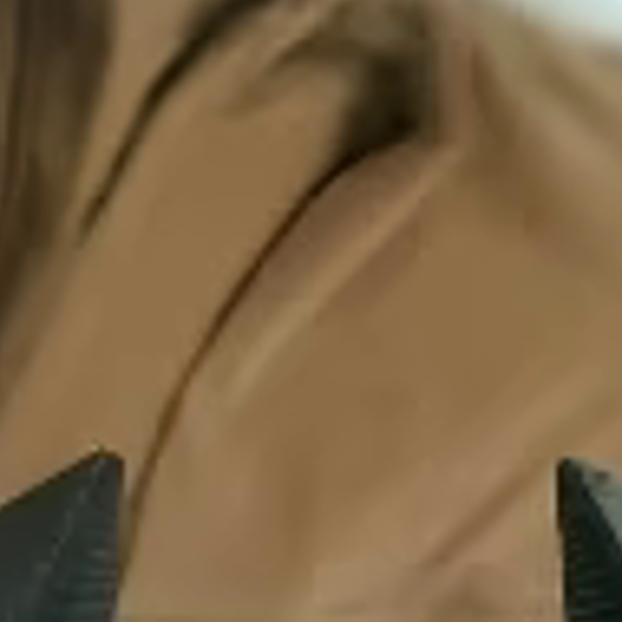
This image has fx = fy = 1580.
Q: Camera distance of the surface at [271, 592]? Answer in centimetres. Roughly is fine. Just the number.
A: 39
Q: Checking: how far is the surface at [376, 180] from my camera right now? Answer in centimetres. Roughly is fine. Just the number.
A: 37
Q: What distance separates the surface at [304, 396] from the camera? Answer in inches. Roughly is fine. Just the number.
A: 15
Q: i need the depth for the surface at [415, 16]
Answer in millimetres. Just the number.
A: 368
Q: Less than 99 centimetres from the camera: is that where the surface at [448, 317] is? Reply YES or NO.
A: YES
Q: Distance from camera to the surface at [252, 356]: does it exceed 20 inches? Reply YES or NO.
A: NO
